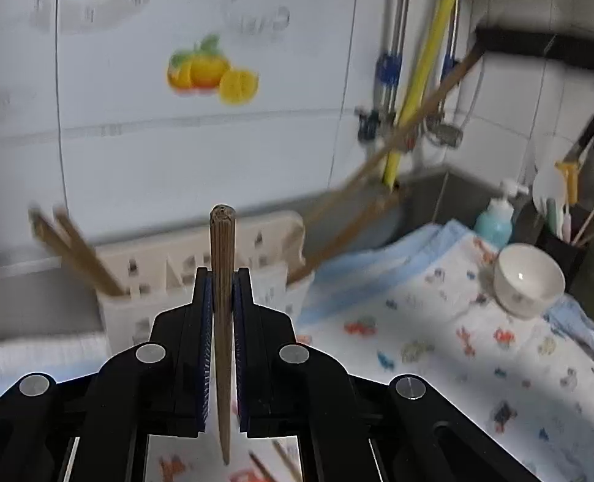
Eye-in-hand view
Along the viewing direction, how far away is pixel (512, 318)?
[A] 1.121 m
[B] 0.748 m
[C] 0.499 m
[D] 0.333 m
C
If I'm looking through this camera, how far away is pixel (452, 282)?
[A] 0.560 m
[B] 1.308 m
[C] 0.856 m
A
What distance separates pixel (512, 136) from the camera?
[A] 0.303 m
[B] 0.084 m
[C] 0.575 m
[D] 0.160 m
C
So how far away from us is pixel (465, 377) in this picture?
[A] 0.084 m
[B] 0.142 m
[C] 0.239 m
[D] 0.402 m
D
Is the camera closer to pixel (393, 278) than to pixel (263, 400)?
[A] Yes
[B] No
B
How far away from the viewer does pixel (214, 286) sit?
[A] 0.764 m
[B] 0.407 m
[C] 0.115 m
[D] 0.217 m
C
